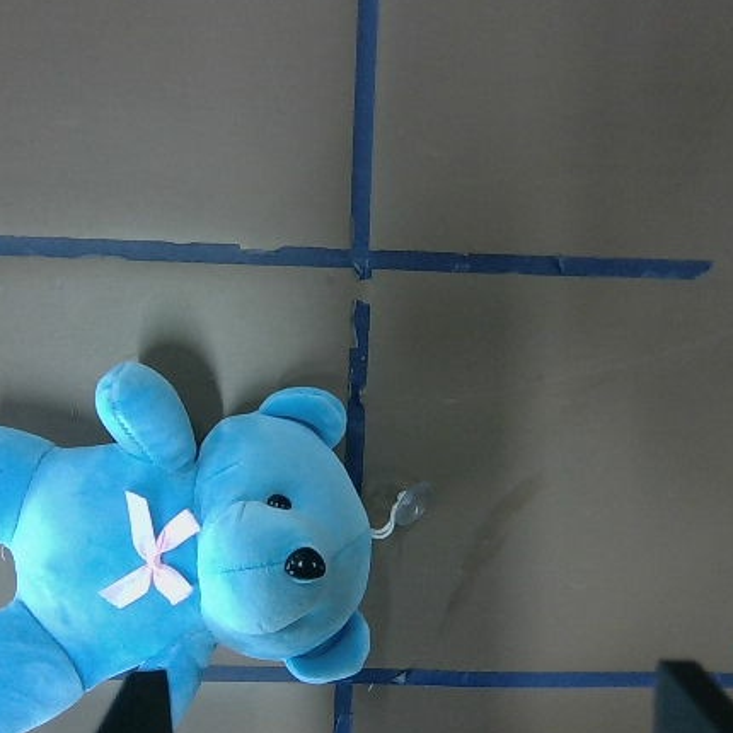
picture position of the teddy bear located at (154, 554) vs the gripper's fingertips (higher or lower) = Higher.
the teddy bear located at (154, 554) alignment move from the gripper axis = Left 10.5 centimetres and down 4.0 centimetres.
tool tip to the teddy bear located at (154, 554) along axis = 21.3 centimetres.
